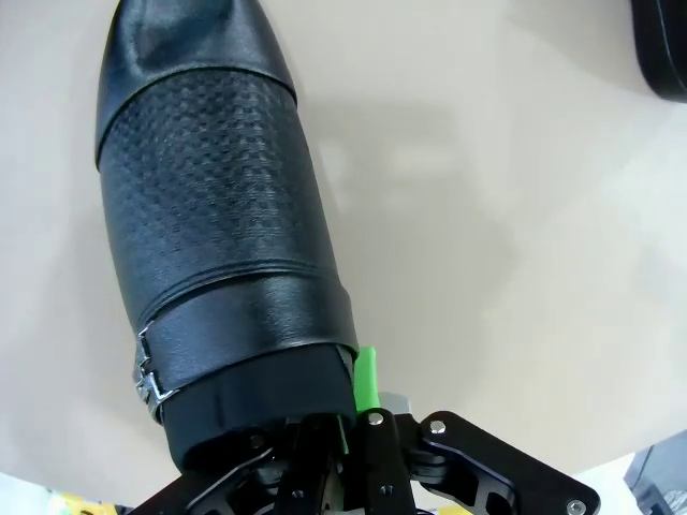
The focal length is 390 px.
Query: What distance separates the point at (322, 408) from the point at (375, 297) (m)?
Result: 0.10 meters
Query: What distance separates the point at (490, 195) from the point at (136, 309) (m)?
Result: 0.16 meters
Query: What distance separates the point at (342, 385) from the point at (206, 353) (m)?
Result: 0.04 meters
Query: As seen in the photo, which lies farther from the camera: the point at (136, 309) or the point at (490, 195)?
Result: The point at (490, 195)
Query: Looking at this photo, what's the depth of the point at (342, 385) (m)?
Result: 0.10 meters
